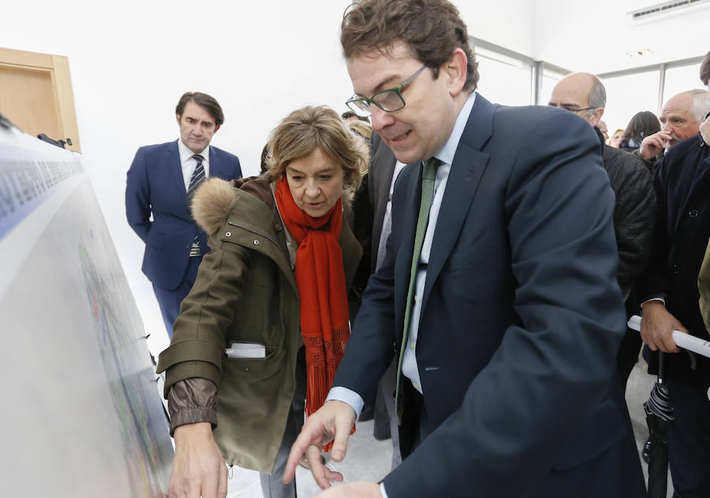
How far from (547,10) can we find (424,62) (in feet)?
21.8

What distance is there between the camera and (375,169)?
1617 mm

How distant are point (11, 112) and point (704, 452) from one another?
3.86 meters

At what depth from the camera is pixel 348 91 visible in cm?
416

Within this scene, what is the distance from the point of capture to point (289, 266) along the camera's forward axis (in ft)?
3.87

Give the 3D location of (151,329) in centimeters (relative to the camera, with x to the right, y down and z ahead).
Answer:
(-153, 61, 317)

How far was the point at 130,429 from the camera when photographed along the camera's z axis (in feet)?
1.87

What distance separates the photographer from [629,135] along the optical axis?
10.8 ft

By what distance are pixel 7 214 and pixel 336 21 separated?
4.12 metres

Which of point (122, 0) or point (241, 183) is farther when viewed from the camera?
point (122, 0)

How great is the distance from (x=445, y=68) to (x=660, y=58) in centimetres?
716

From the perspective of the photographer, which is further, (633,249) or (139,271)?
(139,271)

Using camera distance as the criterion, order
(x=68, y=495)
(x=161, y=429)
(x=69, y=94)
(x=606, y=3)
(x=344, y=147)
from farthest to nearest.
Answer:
(x=606, y=3)
(x=69, y=94)
(x=344, y=147)
(x=161, y=429)
(x=68, y=495)

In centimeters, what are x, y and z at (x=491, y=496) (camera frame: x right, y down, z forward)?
(17, 32, 54)

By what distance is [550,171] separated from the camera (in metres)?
0.59

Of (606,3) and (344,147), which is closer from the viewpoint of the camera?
(344,147)

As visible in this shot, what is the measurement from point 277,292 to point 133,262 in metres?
2.27

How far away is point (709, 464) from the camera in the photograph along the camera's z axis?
138 centimetres

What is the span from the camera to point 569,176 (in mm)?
572

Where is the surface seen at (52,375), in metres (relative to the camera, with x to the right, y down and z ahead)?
(-0.21, 0.09, 0.29)

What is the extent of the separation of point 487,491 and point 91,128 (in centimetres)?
308

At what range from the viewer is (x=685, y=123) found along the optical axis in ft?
7.00

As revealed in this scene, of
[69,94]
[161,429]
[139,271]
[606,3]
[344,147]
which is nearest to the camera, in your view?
[161,429]
